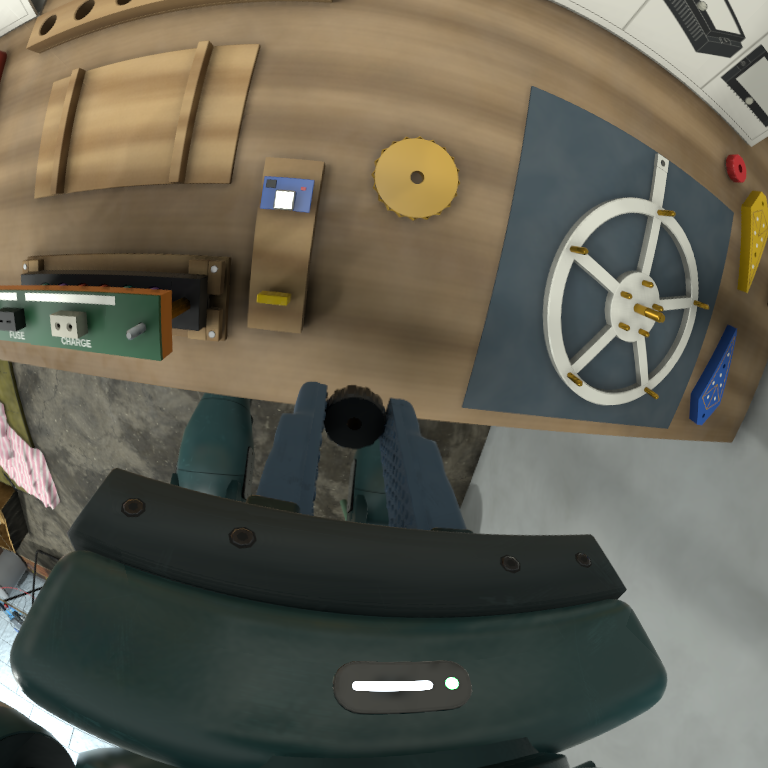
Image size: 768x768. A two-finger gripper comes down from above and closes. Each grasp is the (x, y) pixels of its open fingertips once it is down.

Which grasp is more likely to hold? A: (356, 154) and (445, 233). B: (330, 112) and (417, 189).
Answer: A

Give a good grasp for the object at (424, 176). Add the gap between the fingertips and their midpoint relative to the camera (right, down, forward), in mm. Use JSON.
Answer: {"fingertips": [[374, 135], [454, 222]], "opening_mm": 77, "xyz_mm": [20, -130, 199]}

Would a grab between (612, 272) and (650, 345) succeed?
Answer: Yes

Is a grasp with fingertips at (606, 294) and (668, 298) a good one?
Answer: Yes

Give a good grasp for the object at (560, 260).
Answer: [[631, 345], [652, 269]]

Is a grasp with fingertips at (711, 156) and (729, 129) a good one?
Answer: No

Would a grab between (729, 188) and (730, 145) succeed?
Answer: Yes

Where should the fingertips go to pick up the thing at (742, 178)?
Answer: [[727, 144], [735, 192]]

